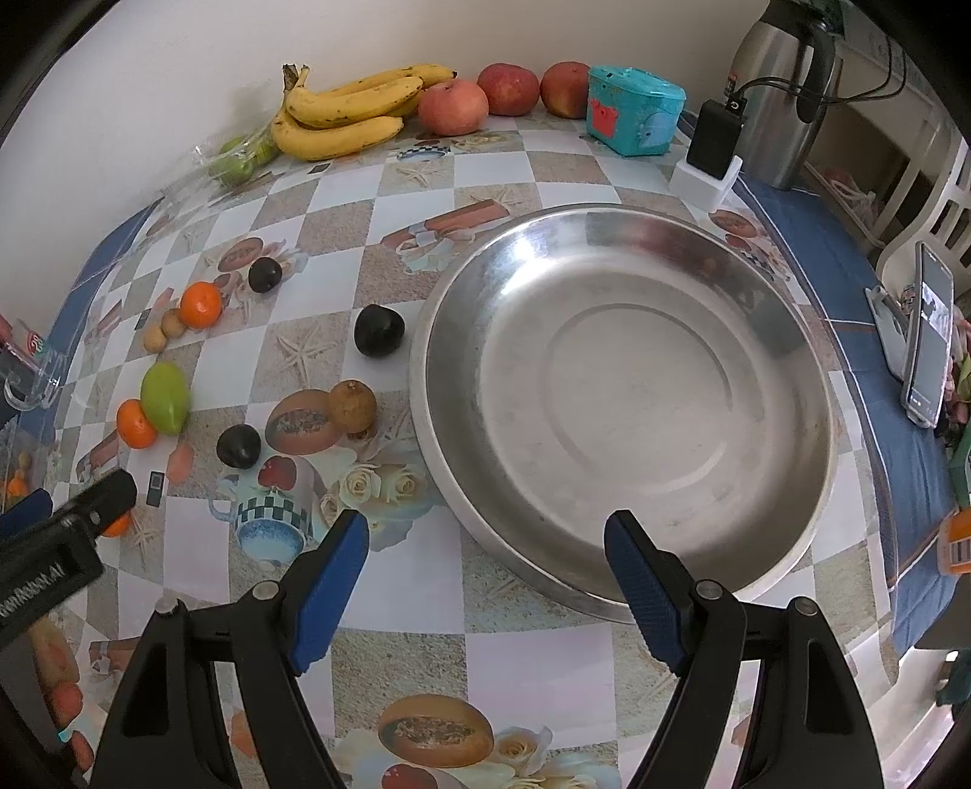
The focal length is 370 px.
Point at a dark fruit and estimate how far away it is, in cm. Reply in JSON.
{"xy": [379, 327], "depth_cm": 19.2}
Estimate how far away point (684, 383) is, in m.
0.190
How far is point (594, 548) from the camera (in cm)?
15.8
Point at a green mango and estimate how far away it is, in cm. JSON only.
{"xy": [163, 385], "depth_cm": 17.8}
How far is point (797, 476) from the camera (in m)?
0.147
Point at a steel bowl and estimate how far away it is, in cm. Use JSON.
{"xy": [601, 360], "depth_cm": 19.8}
